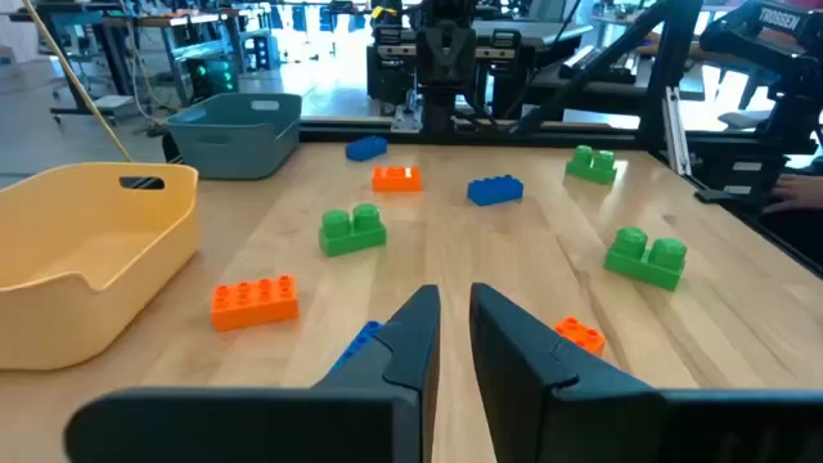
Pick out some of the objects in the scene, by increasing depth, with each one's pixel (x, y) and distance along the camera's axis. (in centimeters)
1. orange toy brick: [244, 304]; 31.6 cm
2. green toy brick: [662, 265]; 36.9 cm
3. yellow plastic bin: [85, 247]; 40.4 cm
4. green toy brick: [338, 236]; 40.9 cm
5. blue toy brick: [491, 190]; 51.1 cm
6. gray plastic bin: [223, 135]; 53.0 cm
7. orange toy brick: [396, 178]; 54.1 cm
8. green toy brick: [598, 167]; 58.1 cm
9. blue toy brick: [367, 148]; 64.5 cm

